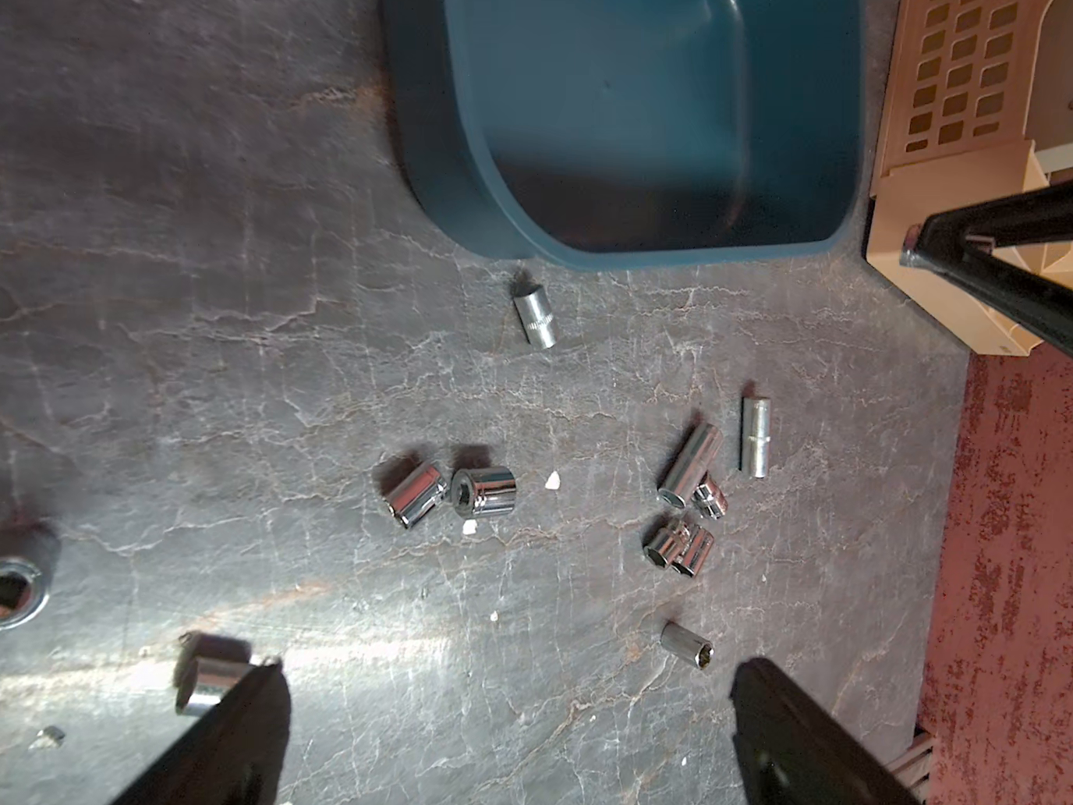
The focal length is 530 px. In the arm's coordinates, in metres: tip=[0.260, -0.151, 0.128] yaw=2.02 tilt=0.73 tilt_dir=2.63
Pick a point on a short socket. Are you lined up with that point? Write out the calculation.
Short socket: pixel (415, 498)
Where the gripper would land if lowered vertically: (317, 517)
Gap right in the picture: about 0.031 m
Gap up in the picture: about 0.005 m
Picture right, in the arm's axes = (cos(yaw), sin(yaw)) = (cos(2.02), sin(2.02)) = (-0.434, 0.901)
Picture up, in the arm's axes = (-sin(yaw), cos(yaw)) = (-0.901, -0.434)
Move = gap right * picture right + gap up * picture up = 0.031 * (-0.434, 0.901) + 0.005 * (-0.901, -0.434) = (-0.018, 0.026) m
Goal = tip + move = (0.260, -0.151) + (-0.018, 0.026) = (0.242, -0.125) m
Length of the move = sqrt((-0.018)^2 + 0.026^2) = 0.032 m
Lined up (within 0.02 m)? 0.032 >= 0.02, so no
